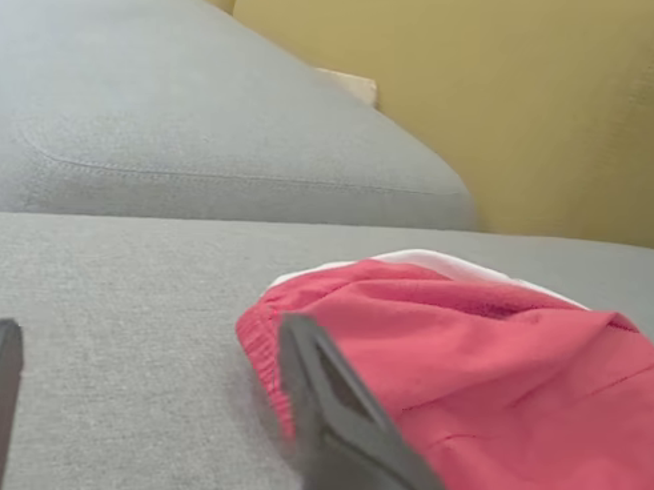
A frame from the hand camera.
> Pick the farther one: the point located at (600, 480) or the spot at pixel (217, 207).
the spot at pixel (217, 207)
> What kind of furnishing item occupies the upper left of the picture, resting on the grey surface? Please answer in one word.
Cushion
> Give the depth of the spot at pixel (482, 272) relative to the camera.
31.2 cm
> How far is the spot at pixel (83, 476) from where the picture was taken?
21.4 cm
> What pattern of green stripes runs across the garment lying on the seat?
It is plain pinkish red with white edging, not green-striped.
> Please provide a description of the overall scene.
A crumpled pinkish-red garment with a white edge lies on a light grey upholstered surface. A grey cushion rests behind it, with a mustard-yellow upholstered surface in the background. Dark gripper fingers are visible in the foreground and at the left edge.
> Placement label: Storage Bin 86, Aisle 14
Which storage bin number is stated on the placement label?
The label states storage bin number 86.
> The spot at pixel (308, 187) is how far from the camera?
69.8 cm
